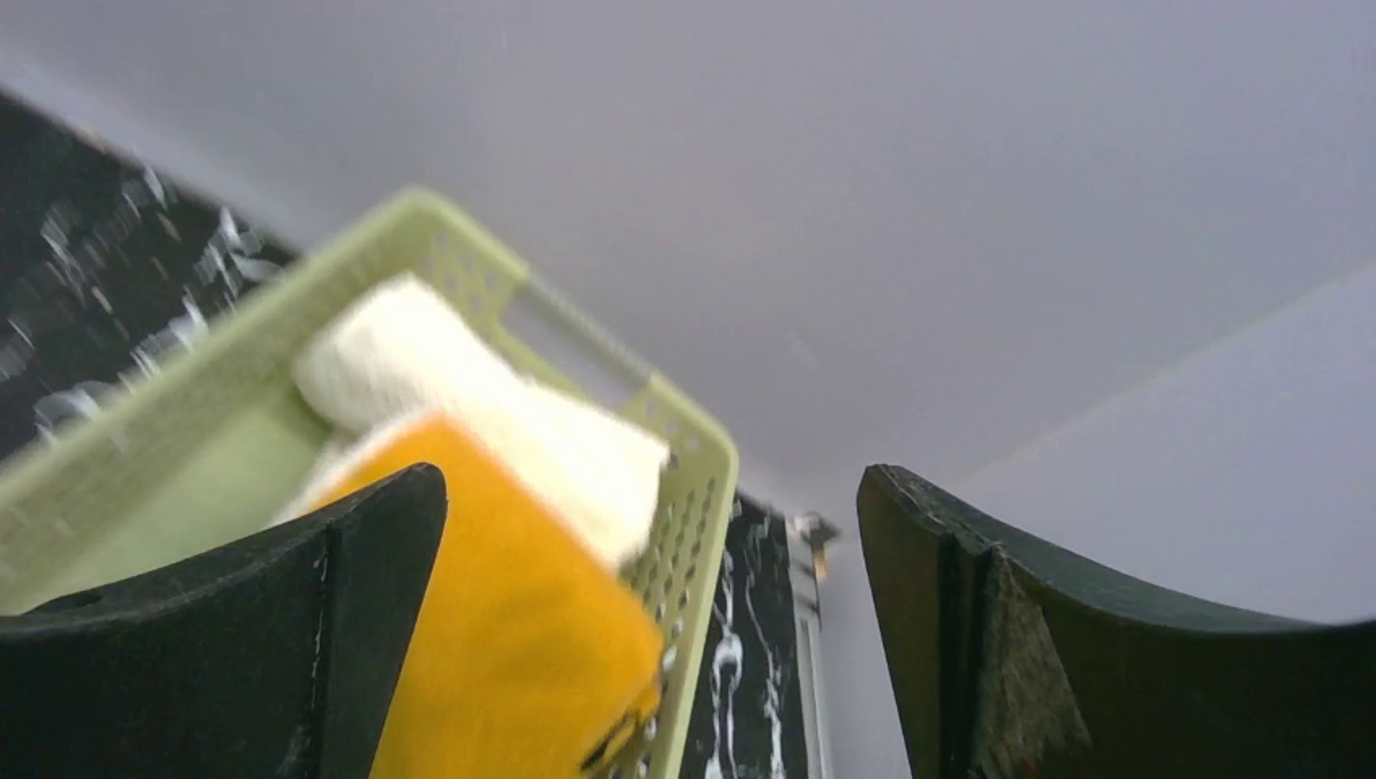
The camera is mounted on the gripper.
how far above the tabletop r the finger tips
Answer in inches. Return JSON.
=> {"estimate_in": 7.6}
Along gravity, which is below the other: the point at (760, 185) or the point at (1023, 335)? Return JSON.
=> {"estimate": "point at (760, 185)"}
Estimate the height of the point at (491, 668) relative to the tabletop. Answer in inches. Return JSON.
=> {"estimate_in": 3.2}
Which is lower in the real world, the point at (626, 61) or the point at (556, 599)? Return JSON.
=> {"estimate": "point at (556, 599)"}
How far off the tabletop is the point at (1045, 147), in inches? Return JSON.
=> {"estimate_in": 11.0}
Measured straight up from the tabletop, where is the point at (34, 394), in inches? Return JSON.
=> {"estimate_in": 0.0}
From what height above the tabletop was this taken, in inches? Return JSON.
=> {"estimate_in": 11.4}
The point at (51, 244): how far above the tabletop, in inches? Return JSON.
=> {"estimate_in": 0.0}
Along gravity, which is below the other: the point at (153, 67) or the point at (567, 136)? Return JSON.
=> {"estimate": "point at (153, 67)"}
